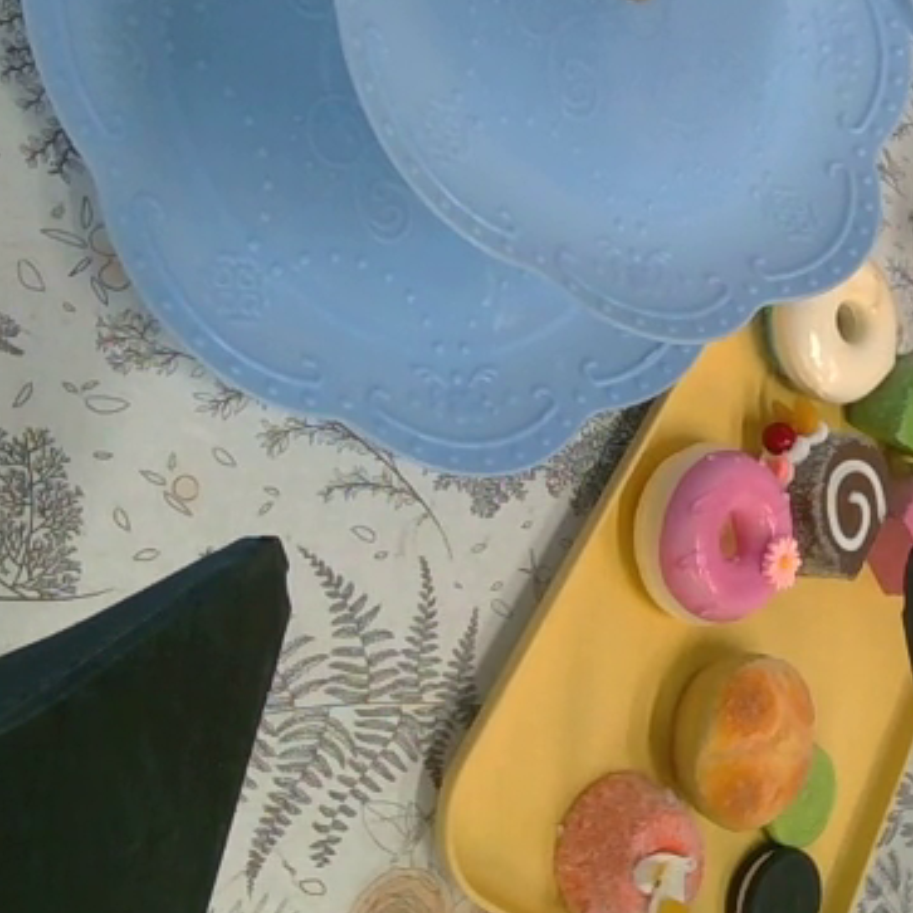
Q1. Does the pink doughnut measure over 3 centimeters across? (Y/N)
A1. Y

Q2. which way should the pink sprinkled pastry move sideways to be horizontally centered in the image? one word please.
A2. left

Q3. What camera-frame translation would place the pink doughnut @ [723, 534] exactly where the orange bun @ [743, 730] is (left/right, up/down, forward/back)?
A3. right: 0.7 centimeters, then down: 7.3 centimeters, then back: 0.4 centimeters

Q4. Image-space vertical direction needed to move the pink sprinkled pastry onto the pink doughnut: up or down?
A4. up

